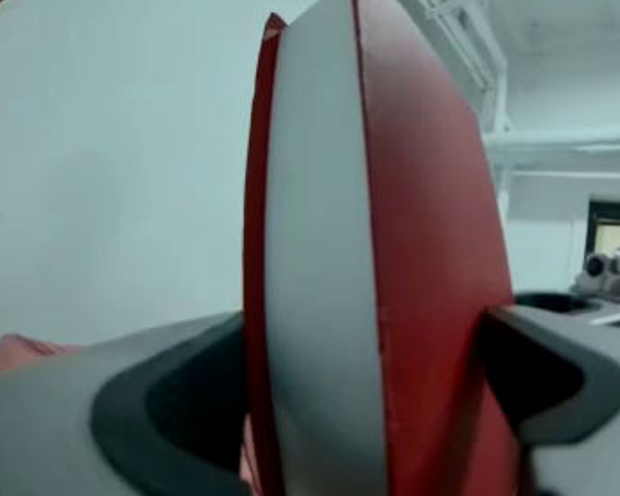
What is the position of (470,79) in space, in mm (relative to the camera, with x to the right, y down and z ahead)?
(1491, -1549, 1910)

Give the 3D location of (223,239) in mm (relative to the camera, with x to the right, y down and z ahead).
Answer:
(-378, -32, 1188)

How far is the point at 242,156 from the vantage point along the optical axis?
1.136m

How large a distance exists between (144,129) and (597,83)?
2.855 metres

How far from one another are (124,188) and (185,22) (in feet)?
2.312

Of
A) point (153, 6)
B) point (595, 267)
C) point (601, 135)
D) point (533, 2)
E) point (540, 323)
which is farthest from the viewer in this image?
point (533, 2)

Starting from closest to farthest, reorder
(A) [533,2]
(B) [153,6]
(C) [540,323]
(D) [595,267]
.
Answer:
1. (C) [540,323]
2. (D) [595,267]
3. (B) [153,6]
4. (A) [533,2]

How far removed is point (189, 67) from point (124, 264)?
31.85 inches

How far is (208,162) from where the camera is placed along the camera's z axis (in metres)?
1.067

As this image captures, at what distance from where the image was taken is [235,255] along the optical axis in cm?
123.5

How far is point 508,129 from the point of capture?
1557 mm

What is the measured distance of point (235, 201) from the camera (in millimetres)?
1174

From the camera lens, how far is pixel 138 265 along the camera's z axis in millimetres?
1026

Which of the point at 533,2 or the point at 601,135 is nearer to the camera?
the point at 601,135

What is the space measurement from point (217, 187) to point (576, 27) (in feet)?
9.770

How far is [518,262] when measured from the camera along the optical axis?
1.740 metres

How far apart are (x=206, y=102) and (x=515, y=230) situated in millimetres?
2256

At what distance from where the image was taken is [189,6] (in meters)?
0.810

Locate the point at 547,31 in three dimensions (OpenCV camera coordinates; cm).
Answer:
(202.2, -179.4, 126.6)

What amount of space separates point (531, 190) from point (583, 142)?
70.9 cm

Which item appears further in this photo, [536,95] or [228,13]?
[536,95]

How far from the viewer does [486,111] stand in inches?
66.67

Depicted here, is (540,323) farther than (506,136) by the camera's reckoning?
No
